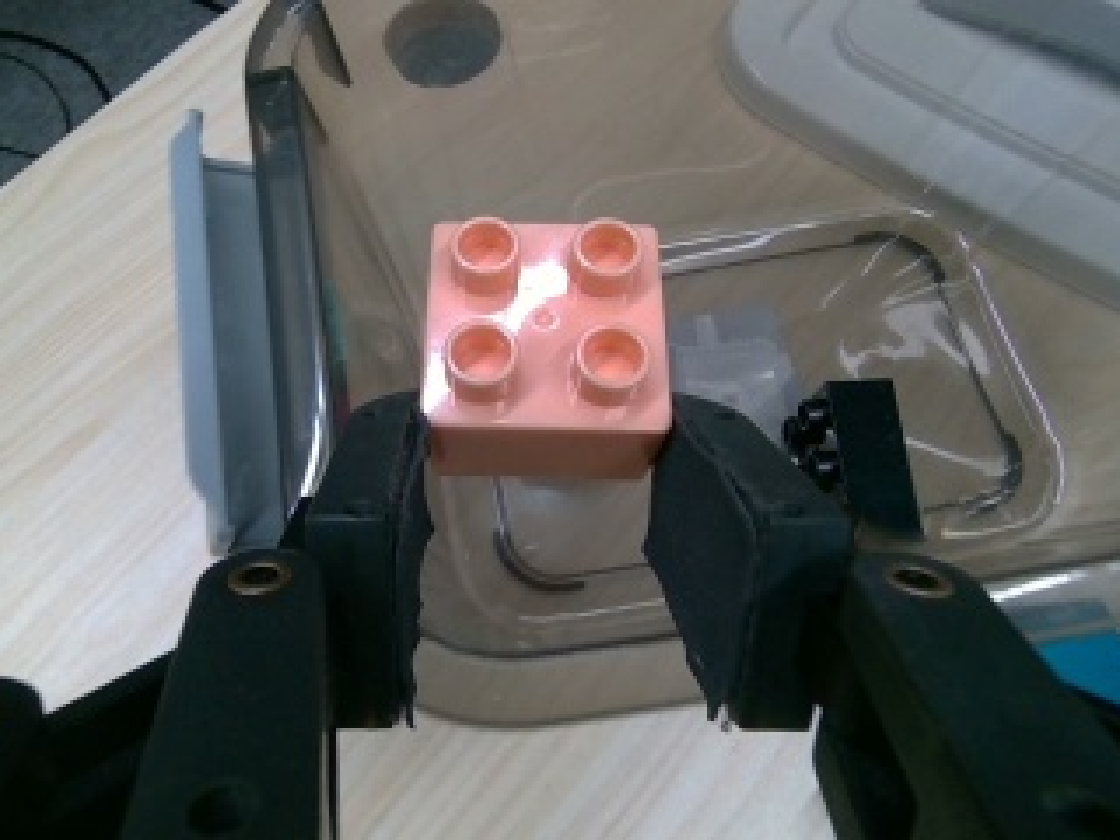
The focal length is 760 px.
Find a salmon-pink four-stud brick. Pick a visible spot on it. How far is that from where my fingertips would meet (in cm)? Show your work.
Where the fingertips would meet: pixel (544, 463), depth ≈ 11.2 cm
Salmon-pink four-stud brick: pixel (544, 397), depth ≈ 9.8 cm
Forward = object depth − fingertip depth = 9.8 − 11.2 = -1.4 cm
Right of the fingertips ≈ -0.1 cm
Down from the fingertips ≈ -0.9 cm
Straight-line distance = √(forward² + right² + down²) = √((-1.4)² + (-0.1)² + (-0.9)²) = 1.7 cm
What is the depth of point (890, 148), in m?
0.279
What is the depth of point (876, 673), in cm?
6.5
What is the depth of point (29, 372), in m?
0.281
